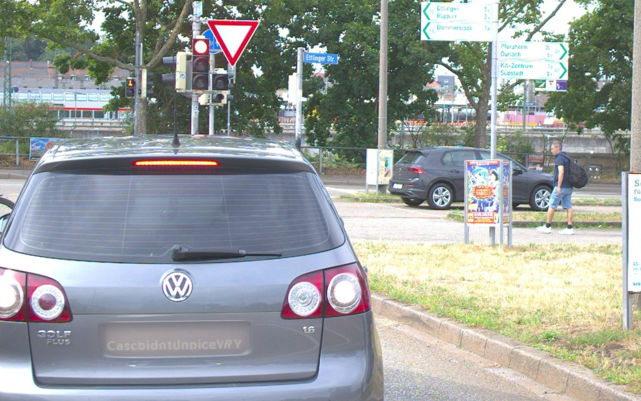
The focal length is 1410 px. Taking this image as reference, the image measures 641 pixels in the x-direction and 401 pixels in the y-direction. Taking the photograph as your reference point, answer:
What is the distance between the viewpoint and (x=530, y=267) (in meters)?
16.3

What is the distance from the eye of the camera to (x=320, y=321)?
18.1 feet

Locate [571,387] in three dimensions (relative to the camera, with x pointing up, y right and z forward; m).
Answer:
(-1.13, 1.53, 8.60)

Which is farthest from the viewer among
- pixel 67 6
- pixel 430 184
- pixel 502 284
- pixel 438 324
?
pixel 67 6

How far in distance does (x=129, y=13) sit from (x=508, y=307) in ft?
117

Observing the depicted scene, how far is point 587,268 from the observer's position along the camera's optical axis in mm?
16209

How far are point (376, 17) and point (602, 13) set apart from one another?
1139 centimetres

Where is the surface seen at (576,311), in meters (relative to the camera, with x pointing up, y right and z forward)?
(-0.89, 2.07, 11.43)

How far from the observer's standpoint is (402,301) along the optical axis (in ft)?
40.7

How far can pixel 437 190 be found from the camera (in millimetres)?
32237

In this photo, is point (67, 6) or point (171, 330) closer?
point (171, 330)

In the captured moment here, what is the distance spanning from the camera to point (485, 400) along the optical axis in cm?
852

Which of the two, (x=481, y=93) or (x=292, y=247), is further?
(x=481, y=93)

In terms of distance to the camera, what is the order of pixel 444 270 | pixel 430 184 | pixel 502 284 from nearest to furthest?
pixel 502 284 < pixel 444 270 < pixel 430 184

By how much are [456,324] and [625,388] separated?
2974 millimetres

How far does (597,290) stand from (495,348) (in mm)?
3888

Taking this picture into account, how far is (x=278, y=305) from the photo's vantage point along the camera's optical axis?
549 centimetres

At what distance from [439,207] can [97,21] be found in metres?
15.1

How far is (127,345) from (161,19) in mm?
41027

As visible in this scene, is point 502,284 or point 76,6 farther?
point 76,6

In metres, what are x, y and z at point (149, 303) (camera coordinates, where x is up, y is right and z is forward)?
(-0.39, -0.65, 5.39)

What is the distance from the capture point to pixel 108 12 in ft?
142

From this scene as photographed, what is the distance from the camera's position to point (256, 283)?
214 inches
